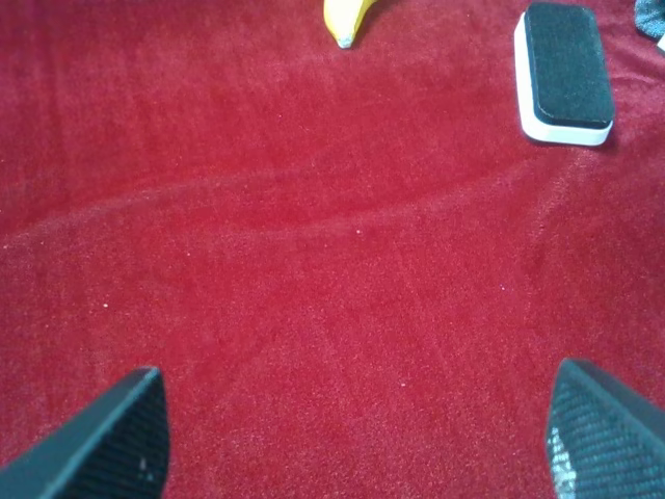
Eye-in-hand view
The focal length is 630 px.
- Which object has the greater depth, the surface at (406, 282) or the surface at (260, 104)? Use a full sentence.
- Between the surface at (406, 282) and the surface at (260, 104), the object deeper in the scene is the surface at (260, 104).
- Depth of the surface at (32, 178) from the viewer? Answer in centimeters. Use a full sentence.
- From the viewpoint of this photo, the surface at (32, 178) is 43.2 cm away.
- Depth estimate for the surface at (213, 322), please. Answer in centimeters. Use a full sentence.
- Judging by eye, the surface at (213, 322) is 38.6 cm from the camera.
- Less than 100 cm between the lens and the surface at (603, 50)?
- yep
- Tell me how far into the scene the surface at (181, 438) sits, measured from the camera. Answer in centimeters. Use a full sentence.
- The surface at (181, 438) lies at roughly 35.2 cm from the camera.
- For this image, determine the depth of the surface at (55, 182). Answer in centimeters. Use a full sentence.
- The depth of the surface at (55, 182) is 43.1 cm.
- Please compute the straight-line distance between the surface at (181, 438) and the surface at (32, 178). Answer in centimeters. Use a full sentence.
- As the crow flies, the surface at (181, 438) to the surface at (32, 178) is 20.9 cm.
